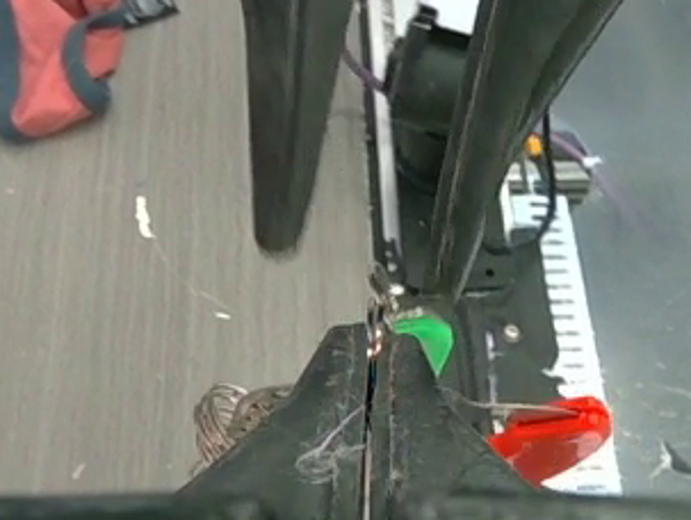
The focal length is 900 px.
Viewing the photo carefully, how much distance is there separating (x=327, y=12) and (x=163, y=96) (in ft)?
1.748

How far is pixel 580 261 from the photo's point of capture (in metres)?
0.590

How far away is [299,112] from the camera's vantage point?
13.3 cm

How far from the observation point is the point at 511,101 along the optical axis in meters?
0.126

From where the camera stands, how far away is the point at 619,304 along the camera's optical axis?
1.888ft

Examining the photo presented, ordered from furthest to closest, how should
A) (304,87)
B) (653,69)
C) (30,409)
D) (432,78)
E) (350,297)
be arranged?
(653,69) → (350,297) → (30,409) → (432,78) → (304,87)

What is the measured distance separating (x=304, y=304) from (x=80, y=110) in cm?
20.6

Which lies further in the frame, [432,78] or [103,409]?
[103,409]

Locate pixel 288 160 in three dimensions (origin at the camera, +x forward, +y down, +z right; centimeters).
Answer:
(13.6, -1.5, -0.9)

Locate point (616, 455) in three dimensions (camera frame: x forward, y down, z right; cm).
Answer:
(52.8, 11.6, 16.2)

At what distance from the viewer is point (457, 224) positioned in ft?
0.448

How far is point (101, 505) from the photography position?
0.118 feet

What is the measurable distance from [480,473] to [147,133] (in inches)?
22.66

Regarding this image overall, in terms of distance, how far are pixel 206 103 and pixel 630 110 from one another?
311 millimetres

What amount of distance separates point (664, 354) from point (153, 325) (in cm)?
32.2

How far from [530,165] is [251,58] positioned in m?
0.516

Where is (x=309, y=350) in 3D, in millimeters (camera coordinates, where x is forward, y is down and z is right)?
(557, 56, -22)

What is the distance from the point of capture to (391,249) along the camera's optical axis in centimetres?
59.2

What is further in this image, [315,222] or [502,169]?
[315,222]

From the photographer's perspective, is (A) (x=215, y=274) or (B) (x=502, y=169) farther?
(A) (x=215, y=274)

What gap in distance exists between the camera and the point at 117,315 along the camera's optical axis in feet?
1.848

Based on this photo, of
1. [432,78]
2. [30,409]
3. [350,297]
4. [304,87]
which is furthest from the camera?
[350,297]

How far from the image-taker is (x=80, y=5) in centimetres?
65.3
